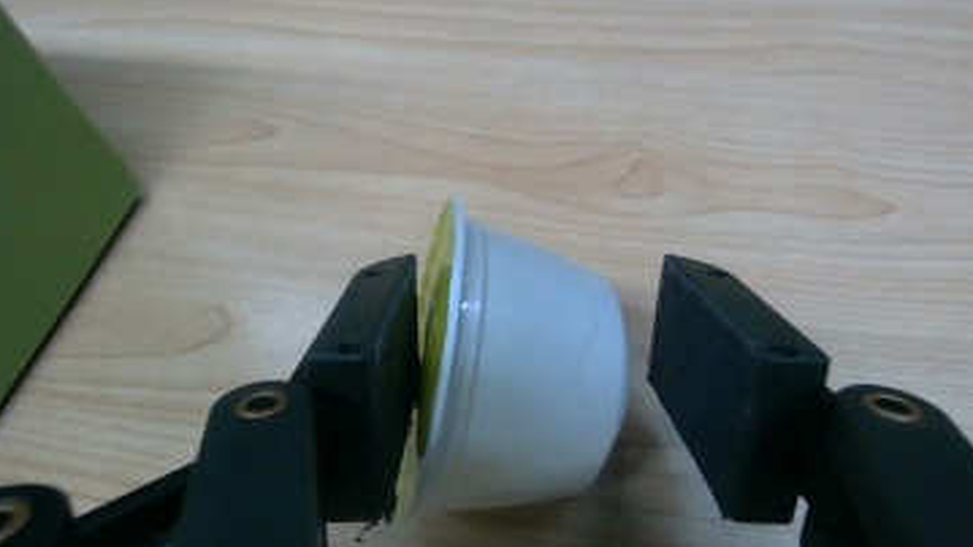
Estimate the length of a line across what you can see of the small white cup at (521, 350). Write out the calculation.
Actual size ~ 3.7 cm
Endpoints: (505, 506), (533, 247)
Size in pixels = sqrt((533 - 505)**2 + (506 - 247)**2) = 261 px
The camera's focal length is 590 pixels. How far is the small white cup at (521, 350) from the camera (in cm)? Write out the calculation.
Distance from the camera = focal length * actual size / size in pixels = 590 * 3.7 / 261 = 8.4 cm
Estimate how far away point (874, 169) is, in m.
0.147
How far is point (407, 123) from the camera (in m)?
0.170
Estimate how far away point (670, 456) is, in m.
0.111
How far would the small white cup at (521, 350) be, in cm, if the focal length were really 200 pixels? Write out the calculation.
Distance from the camera = focal length * actual size / size in pixels = 200 * 3.7 / 261 = 2.8 cm
